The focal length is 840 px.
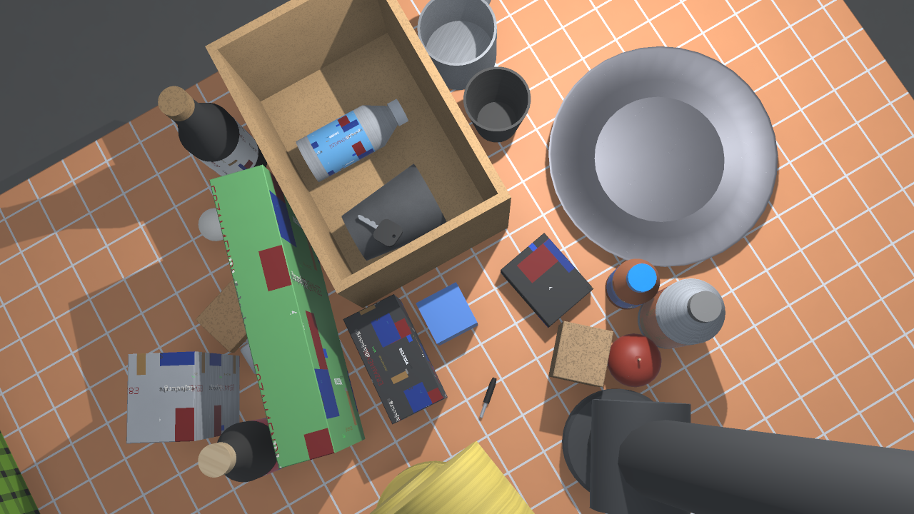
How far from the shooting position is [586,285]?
97.1cm

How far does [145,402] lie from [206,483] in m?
0.183

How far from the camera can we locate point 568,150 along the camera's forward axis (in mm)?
1010

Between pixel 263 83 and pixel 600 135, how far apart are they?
41.3 cm

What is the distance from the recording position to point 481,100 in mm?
1015

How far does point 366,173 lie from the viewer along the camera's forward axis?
1029 mm

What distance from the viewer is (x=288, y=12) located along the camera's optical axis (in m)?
0.888

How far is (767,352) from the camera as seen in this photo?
3.216 ft

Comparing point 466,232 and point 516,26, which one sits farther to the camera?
point 516,26

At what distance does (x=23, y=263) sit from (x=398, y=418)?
515 mm

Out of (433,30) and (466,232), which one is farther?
(433,30)

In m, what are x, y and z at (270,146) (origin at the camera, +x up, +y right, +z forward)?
(0.116, -0.195, 0.880)

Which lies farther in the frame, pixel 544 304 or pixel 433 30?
pixel 433 30

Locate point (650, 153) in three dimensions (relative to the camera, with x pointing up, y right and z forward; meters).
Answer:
(0.126, 0.235, 1.017)

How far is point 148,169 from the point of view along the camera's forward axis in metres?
1.044

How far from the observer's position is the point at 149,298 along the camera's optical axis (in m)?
1.020

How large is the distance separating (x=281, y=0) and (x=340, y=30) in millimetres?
1156

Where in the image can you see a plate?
(663,155)
